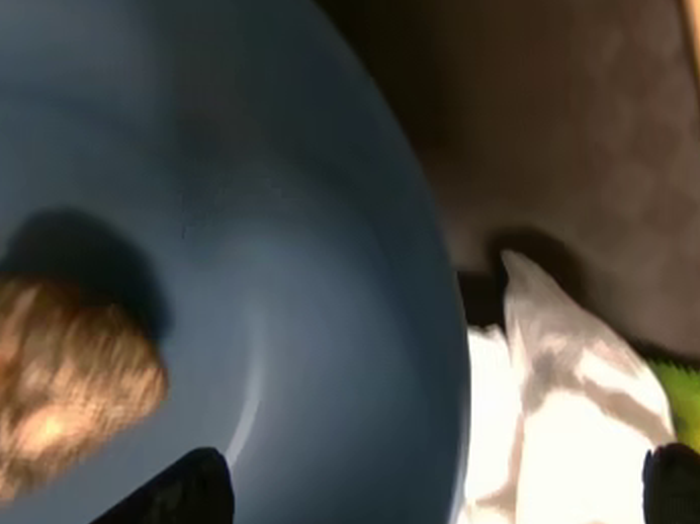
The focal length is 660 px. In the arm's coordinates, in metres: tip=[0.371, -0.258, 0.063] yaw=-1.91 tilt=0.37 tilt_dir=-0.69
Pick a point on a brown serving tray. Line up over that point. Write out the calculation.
Brown serving tray: at (512, 17)
Going straight down, the gripper lands at: (412, 402)
Gap right in the picture ≈ 0.026 m
Gap up in the picture ≈ 0.080 m
Picture right, in the arm's axes = (cos(yaw), sin(yaw)) = (cos(-1.91), sin(-1.91)) = (-0.333, -0.943)
Picture up, in the arm's axes = (-sin(yaw), cos(yaw)) = (0.943, -0.333)
Move = gap right × picture right + gap up × picture up = 0.026 × (-0.333, -0.943) + 0.080 × (0.943, -0.333) = (0.067, -0.051) m
Goal = tip + move = (0.371, -0.258) + (0.067, -0.051) = (0.438, -0.309) m
Distance to move = √(0.067² + (-0.051)²) = 0.084 m
Lined up to begin with (within 0.02 m)? 0.084 ≥ 0.02, so no
